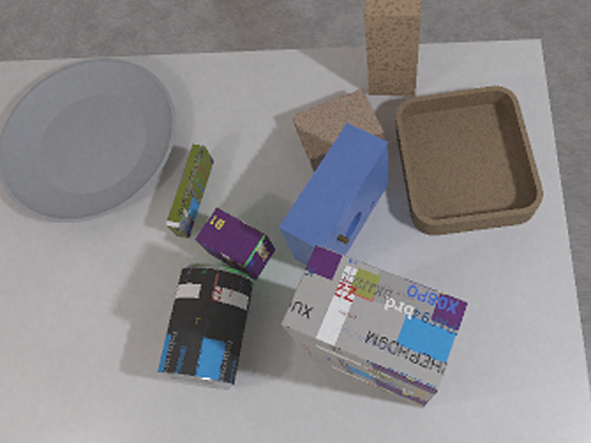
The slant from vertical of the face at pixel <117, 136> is 90 deg.
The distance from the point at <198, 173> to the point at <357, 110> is 19 centimetres.
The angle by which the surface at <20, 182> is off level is 26 deg.
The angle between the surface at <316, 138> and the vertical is 90 deg.
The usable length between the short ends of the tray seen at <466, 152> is 14 centimetres.
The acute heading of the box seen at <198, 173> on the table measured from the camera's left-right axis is 76 deg.
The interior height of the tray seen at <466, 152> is 3 centimetres.
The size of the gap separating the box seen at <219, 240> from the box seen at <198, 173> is 3 centimetres.
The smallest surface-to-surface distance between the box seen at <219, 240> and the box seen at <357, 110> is 10 centimetres.
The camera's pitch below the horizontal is 68 deg.
